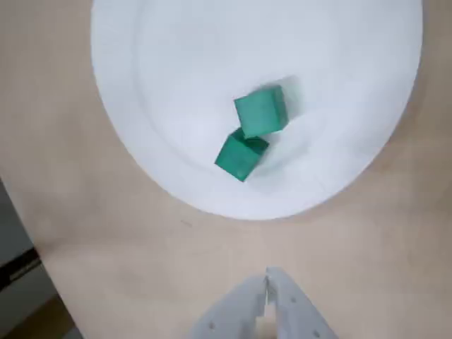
> I want the one farther from the camera, the green block at (261,109) or the white plate.
white plate
> Please work out how wide the green block at (261,109) is. Answer in mm. Just the number.
27
> What's the distance between the white plate at (173,60) and the green block at (261,109) (mm)? Just the number.
70
